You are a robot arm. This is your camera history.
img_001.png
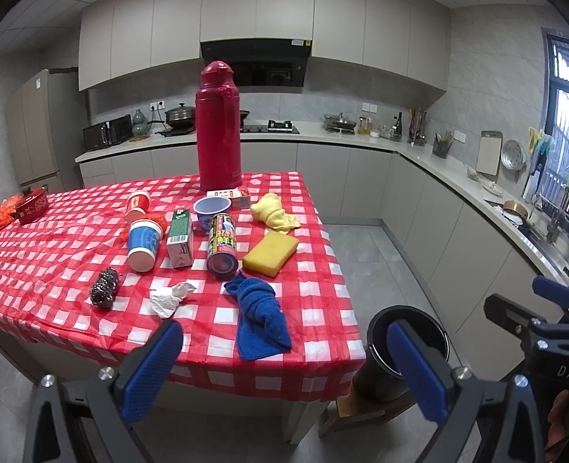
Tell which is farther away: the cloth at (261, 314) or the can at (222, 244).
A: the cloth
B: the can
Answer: B
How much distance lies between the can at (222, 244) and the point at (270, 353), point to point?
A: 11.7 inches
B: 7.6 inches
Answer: B
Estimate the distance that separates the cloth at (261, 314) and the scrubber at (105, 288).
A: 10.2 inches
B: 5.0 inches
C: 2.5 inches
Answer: A
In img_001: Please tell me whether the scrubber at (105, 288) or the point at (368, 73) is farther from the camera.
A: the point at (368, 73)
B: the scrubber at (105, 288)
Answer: A
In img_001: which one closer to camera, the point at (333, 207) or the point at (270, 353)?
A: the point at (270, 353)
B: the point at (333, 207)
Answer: A
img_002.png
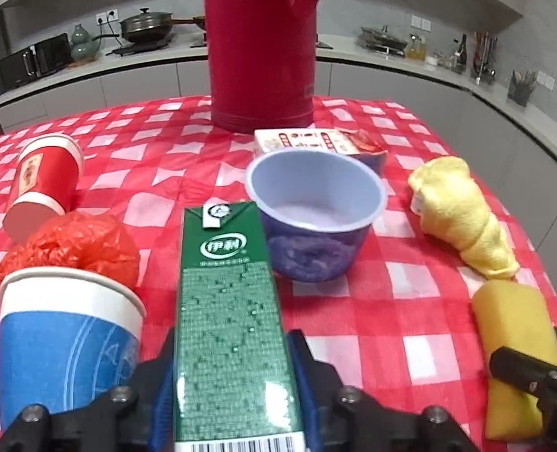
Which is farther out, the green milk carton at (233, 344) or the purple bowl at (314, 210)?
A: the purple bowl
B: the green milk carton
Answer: A
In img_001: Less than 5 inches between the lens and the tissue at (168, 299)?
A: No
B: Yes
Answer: A
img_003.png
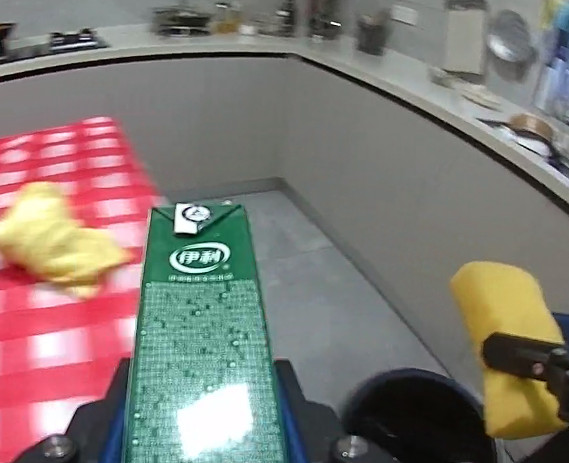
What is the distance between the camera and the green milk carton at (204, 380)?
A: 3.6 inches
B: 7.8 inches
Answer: A
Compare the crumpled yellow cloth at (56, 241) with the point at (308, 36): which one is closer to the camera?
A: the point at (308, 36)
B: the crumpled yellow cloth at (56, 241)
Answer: B
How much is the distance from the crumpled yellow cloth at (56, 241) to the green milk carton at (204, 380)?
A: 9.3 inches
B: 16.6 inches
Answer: A
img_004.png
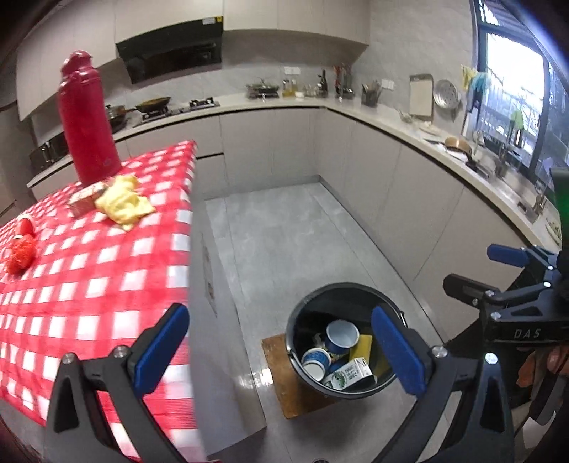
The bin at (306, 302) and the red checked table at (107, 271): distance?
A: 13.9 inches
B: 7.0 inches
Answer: A
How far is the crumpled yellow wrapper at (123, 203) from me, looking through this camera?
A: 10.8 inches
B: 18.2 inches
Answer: A
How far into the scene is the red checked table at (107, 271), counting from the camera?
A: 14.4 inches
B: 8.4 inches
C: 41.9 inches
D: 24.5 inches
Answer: B
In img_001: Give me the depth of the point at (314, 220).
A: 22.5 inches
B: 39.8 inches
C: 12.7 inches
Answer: A
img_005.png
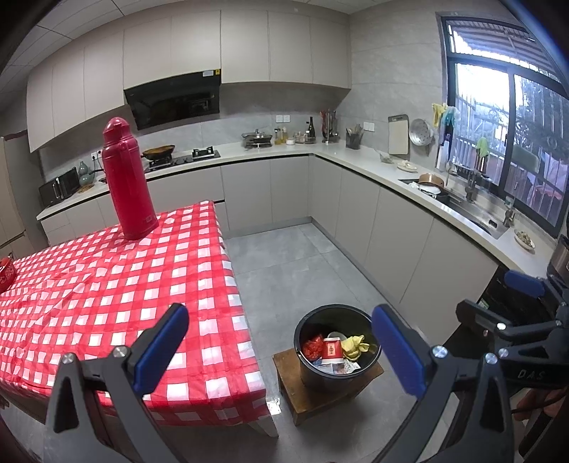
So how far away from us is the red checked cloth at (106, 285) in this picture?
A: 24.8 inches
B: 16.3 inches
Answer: B
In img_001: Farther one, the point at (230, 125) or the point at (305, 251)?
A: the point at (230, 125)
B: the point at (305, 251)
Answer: A
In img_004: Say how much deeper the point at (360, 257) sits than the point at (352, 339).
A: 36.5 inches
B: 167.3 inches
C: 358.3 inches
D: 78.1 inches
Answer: A
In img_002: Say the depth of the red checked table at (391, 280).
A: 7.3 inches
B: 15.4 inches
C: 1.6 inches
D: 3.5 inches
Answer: A
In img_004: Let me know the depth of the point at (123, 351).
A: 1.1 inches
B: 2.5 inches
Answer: B
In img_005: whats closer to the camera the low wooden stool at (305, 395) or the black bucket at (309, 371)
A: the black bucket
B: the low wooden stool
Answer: A
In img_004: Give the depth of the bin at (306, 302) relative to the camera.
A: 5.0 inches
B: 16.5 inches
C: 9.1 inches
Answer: B
